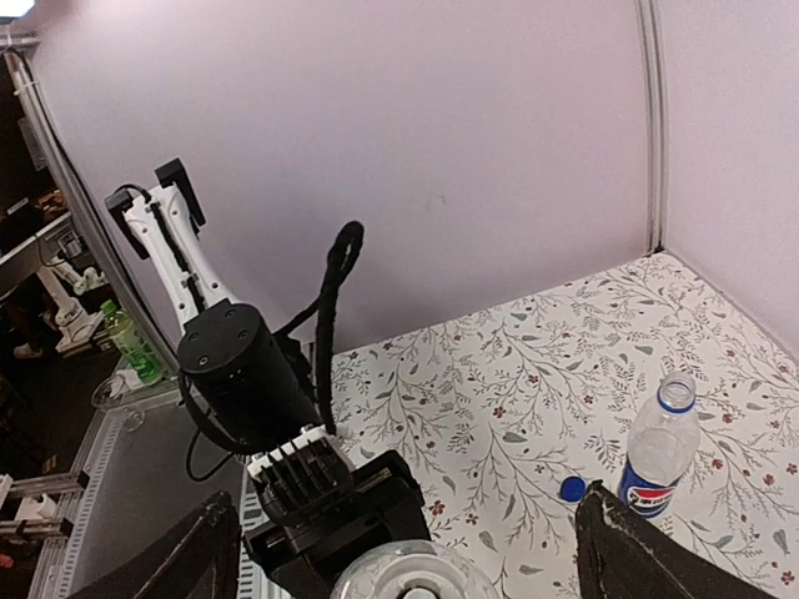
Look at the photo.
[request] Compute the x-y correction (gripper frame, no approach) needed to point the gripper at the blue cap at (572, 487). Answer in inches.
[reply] right: 7.8 in, down: 11.6 in
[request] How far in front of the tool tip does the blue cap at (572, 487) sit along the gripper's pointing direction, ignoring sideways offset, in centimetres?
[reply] 23.5 cm
